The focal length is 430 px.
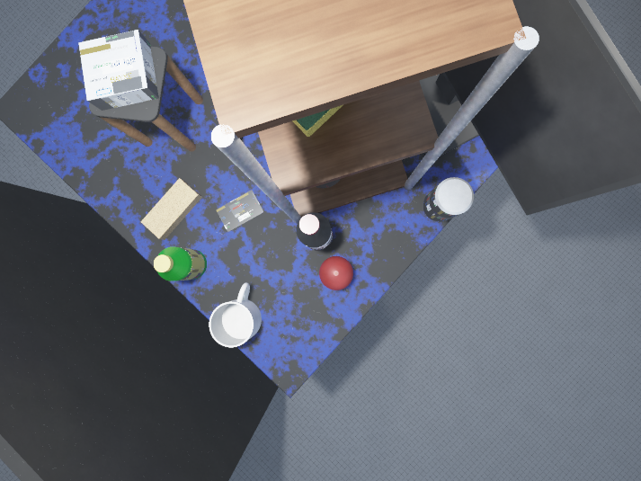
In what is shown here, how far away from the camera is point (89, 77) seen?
2.182 ft

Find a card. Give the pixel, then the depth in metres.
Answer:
(239, 210), 0.882 metres

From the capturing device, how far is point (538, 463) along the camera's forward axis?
157.2cm

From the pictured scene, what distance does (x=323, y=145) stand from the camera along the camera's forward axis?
0.59 metres

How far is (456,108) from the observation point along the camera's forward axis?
0.86 m

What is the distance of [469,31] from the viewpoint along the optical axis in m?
0.32

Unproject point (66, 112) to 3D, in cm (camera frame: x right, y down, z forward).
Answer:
(-55.5, -27.8, 91.6)

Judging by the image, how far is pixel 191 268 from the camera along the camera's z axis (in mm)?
793

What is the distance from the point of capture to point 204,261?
0.86 metres

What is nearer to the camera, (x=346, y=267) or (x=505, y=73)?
(x=505, y=73)

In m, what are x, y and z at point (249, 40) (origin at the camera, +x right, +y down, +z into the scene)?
(-0.054, -0.153, 0.324)

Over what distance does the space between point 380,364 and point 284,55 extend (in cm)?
145.8

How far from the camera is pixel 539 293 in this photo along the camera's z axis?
5.282 ft

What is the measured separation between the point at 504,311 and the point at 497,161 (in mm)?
1008

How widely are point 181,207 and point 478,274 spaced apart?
3.883 ft

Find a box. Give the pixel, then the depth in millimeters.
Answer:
(118, 70), 663 millimeters

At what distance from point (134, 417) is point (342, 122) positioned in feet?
1.99

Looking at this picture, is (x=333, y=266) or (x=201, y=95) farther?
(x=201, y=95)

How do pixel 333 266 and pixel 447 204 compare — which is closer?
pixel 447 204

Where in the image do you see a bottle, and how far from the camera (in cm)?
(180, 263), 76.0 cm
